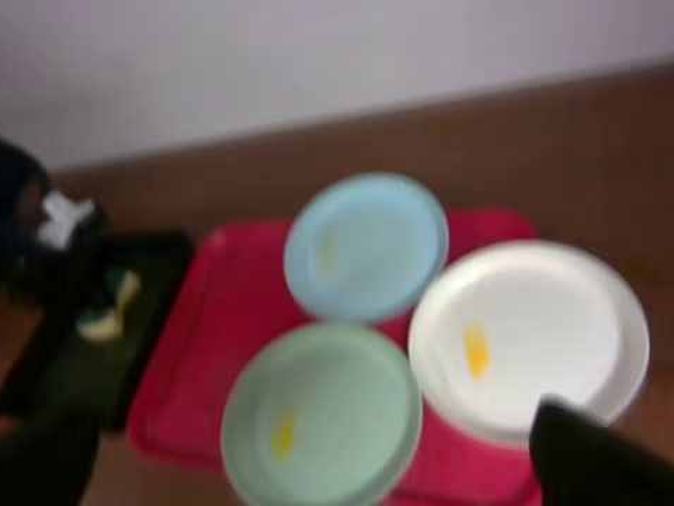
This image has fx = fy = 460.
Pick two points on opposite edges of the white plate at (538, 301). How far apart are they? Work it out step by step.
Physical span: about 18.3 cm
Edge pixels: (415, 372), (640, 308)
Apparent span = sqrt((640 - 415)^2 + (372 - 308)^2) = 234 px
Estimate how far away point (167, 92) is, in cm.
74.7
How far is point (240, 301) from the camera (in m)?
0.549
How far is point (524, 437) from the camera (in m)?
0.345
